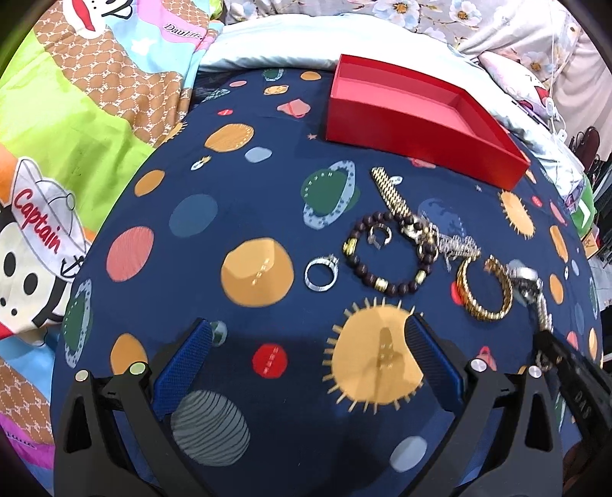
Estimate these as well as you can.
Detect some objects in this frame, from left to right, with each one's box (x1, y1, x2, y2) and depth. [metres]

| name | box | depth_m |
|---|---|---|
| silver ring | [304, 254, 339, 292] | 0.153 |
| red box | [326, 55, 529, 190] | 0.172 |
| dark beaded bracelet | [342, 211, 437, 297] | 0.155 |
| silver ring | [367, 223, 392, 250] | 0.161 |
| gold chain bracelet | [371, 167, 412, 217] | 0.181 |
| gold bracelet | [456, 255, 513, 322] | 0.156 |

